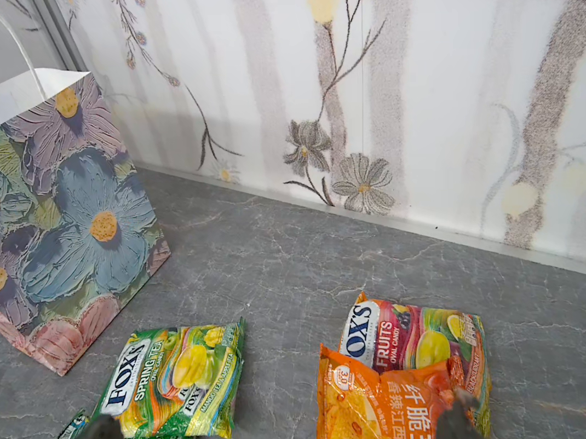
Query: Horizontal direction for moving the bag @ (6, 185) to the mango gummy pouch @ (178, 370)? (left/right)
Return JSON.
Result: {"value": "right"}
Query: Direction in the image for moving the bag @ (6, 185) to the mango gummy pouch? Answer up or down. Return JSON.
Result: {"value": "down"}
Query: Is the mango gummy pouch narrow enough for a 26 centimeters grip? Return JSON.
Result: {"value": true}
